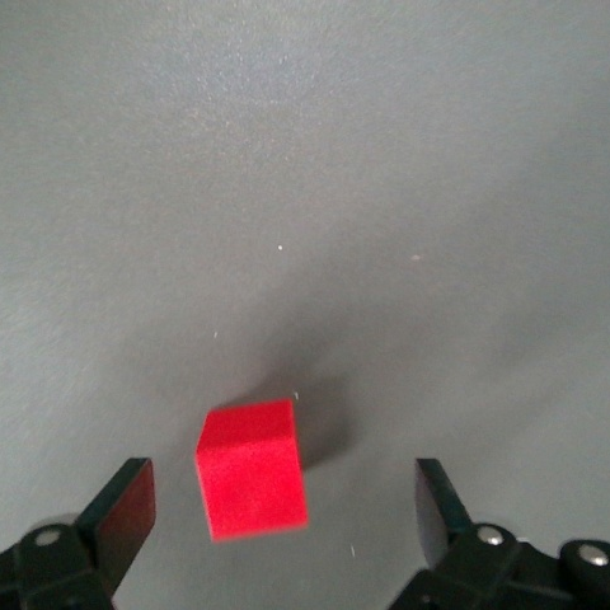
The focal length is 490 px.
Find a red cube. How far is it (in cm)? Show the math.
Pixel: (253, 472)
Endpoints: (198, 477), (300, 462)
Size in the image = sqrt((300 - 198)**2 + (477 - 462)**2) = 103 px
Real size ~ 3.3 cm
Distance from the camera = focal length * real size / size in the image = 490 * 3.3 / 103 = 15.7 cm
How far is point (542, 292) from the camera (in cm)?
20.1
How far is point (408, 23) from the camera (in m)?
0.180
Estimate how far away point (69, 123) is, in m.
0.180
